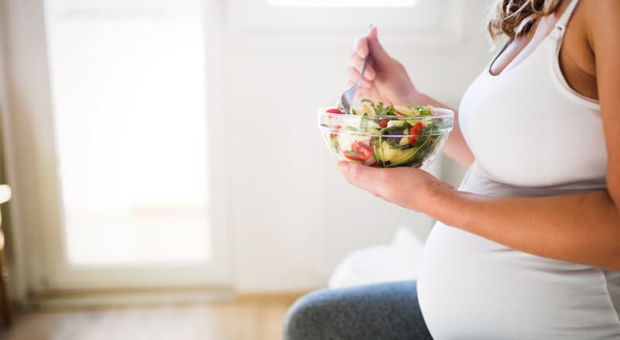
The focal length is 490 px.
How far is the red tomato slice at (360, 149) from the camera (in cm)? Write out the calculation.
Edges: (352, 150), (372, 150)
Real size: about 2.8 cm
Apparent size = 372 - 352 = 20 px
Depth = focal length * real size / apparent size = 490 * 2.8 / 20 = 68.6 cm
